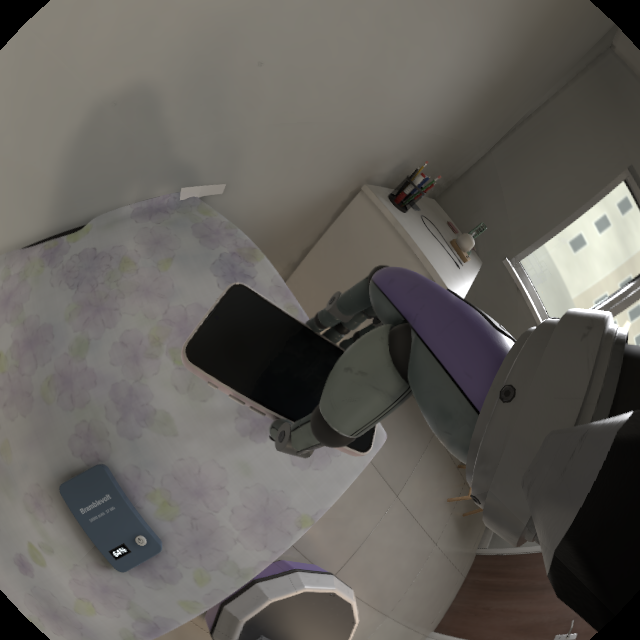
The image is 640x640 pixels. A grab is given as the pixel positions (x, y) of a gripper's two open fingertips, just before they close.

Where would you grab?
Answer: [[82, 533], [141, 500]]

